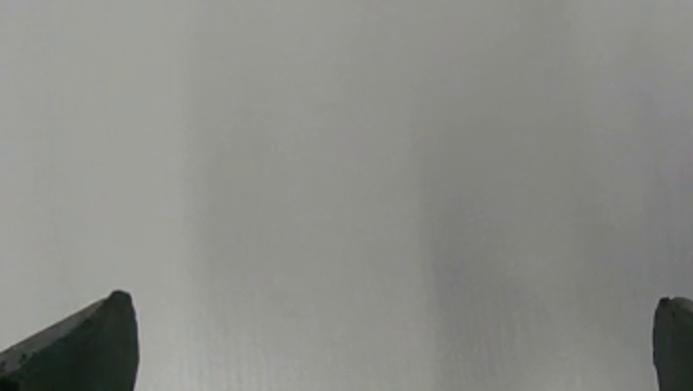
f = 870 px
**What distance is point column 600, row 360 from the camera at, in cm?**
Its depth is about 23.1 cm.

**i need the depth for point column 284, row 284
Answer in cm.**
Roughly 27.1 cm from the viewpoint.

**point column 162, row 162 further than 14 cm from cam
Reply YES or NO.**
YES.

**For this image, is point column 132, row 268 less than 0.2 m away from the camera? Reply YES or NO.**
NO.

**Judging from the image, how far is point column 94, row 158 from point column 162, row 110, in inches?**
Looks like 1.2 in.

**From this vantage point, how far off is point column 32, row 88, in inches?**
12.5 in.

